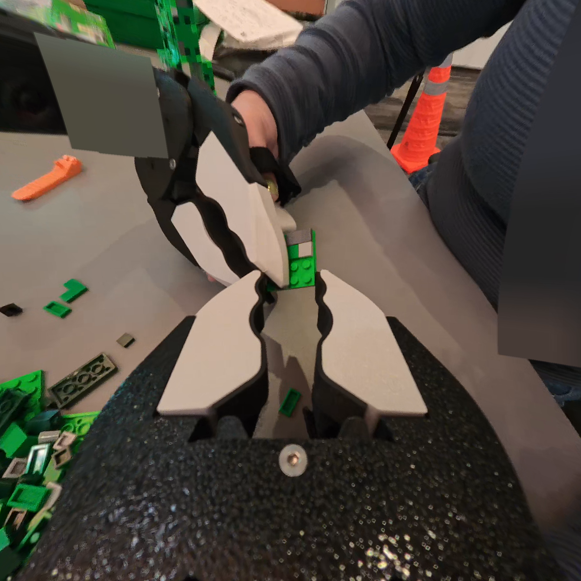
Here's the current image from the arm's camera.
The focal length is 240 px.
Who's farther from the camera here, the grey table near (361,220) or the small green studded plate near (301,273)? Tell me briefly. -> The grey table sits farther back.
At what distance from the camera does the loose green tile near (289,402) appear in cm? Tell me briefly. -> Close to 15.8 cm.
distance camera the orange brick separator near (47,182)
(Unit: cm) Tell me briefly. -> About 24.8 cm.
